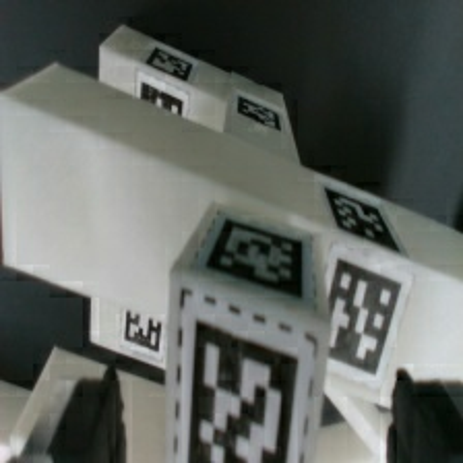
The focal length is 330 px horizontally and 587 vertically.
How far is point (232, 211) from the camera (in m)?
0.09
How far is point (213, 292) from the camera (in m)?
0.06
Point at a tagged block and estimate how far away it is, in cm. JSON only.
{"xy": [249, 327], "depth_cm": 6.5}
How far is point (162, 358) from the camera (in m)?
0.20
